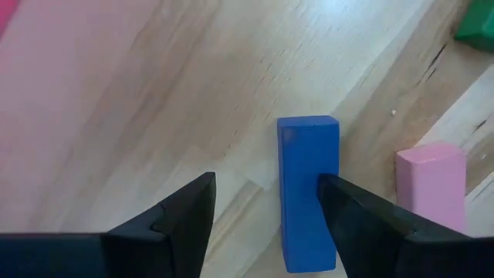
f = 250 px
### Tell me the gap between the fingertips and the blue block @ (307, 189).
Approximately 0.6 in.

